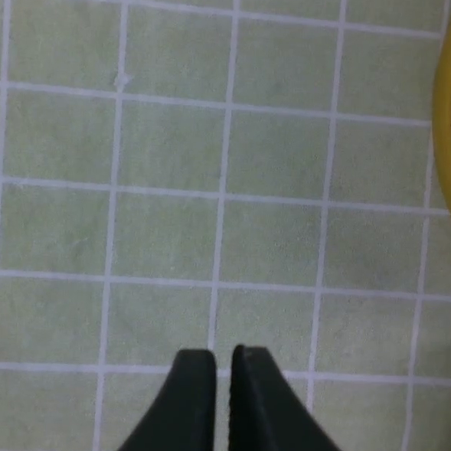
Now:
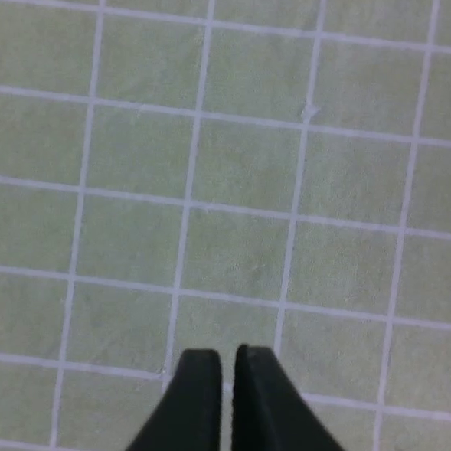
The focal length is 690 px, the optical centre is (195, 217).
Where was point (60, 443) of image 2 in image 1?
out of view
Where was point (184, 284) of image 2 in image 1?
[1, 264]
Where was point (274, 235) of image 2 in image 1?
[93, 208]
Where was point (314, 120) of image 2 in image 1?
[127, 88]
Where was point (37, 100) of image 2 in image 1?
out of view
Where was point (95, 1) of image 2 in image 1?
out of view
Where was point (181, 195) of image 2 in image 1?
out of view
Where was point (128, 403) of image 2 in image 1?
out of view
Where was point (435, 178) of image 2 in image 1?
[249, 143]
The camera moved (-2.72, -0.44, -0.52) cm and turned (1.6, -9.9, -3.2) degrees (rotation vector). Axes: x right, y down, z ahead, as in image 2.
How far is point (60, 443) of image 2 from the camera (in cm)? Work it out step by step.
Same point in image 1: out of view, so can't triangulate
Depth by eye ≈ 31.7 cm
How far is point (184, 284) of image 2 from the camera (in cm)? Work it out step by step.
Same point in image 1: (1, 264)
Lens distortion: small
Corrected for the turn = (1, 264) rotated by (-1.6, 9.9, 3.2) degrees = (122, 274)
Shift in x = 122 - 184 = -62 px
Pixels from centre = 122 - 195 = -73 px
Depth = (focal length · move right - pixels from centre · move ahead) / shift = (690 · (-2.72) - (-73) · (-0.52)) / (-62) = (-1876.8 - 37.96) / (-62) = -1914.76 / (-62) = 30.9 cm
